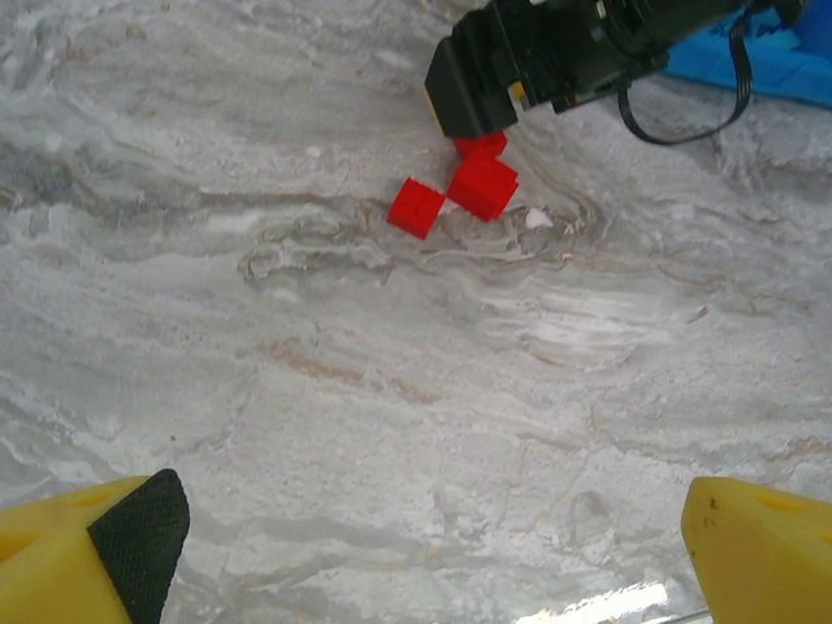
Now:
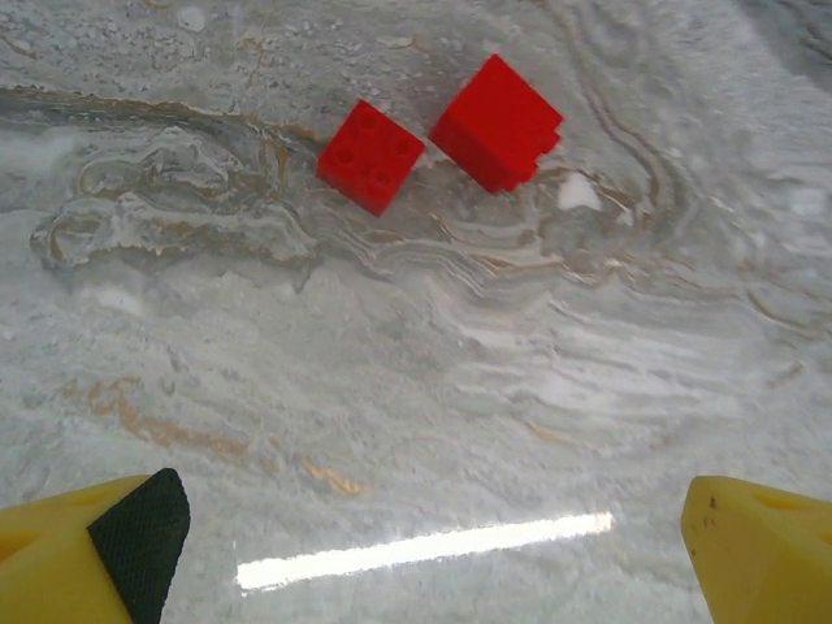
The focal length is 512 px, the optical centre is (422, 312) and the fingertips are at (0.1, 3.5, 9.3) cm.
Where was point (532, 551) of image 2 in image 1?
[552, 437]
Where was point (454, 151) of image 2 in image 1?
[461, 200]
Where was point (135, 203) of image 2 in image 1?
[290, 243]
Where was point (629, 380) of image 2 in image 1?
[593, 323]
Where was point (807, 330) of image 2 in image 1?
[706, 286]
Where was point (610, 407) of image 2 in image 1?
[585, 341]
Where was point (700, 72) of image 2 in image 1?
[596, 149]
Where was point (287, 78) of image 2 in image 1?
[365, 175]
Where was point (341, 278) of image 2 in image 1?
[407, 275]
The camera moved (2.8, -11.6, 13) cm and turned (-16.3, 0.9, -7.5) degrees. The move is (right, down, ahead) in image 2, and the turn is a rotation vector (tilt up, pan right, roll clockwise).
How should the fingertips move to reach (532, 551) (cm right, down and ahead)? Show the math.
Match in image 1: (552, 437)
Lens distortion: small
Corrected for the turn = (552, 437) rotated by (16.3, -0.9, 7.5) degrees = (532, 304)
Shift in y = 304 − 551 = -247 px
Pixels from centre = 304 − 312 = -8 px
Depth = (focal length × move down − pixels from centre × move ahead) ÷ shift = (512 × (-11.6) − (-8) × 13) ÷ (-247) = (-5939.2 − (-104)) ÷ (-247) = -5835.2 ÷ (-247) = 23.6 cm
Right of the camera = (x − centre x) × depth ÷ focal length = (532 − 422) × 23.6 ÷ 512 = 5.1 cm
Down from the camera = (y − centre y) × depth ÷ focal length = (551 − 312) × 23.6 ÷ 512 = 11.0 cm
Offset = (right, down, depth) − fingertips = (5.1, 11.0, 23.6) − (0.1, 3.5, 9.3) = (5.0, 7.5, 14.3) cm
Is that point where the fingertips would close? no
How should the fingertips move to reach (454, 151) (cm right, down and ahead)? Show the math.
Match in image 1: (461, 200)
Lens distortion: small
Corrected for the turn = (461, 200) rotated by (16.3, -0.9, 7.5) degrees = (483, 40)
Shift in y = 40 − 151 = -111 px
Pixels from centre = 40 − 312 = -272 px
Depth = (focal length × move down − pixels from centre × move ahead) ÷ shift = (512 × (-11.6) − (-272) × 13) ÷ (-111) = (-5939.2 − (-3536)) ÷ (-111) = -2403.2 ÷ (-111) = 21.7 cm
Right of the camera = (x − centre x) × depth ÷ focal length = (454 − 422) × 21.7 ÷ 512 = 1.4 cm
Down from the camera = (y − centre y) × depth ÷ focal length = (151 − 312) × 21.7 ÷ 512 = -6.8 cm
Offset = (right, down, depth) − fingertips = (1.4, -6.8, 21.7) − (0.1, 3.5, 9.3) = (1.3, -10.3, 12.4) cm
Is that point where the fingertips would close? no
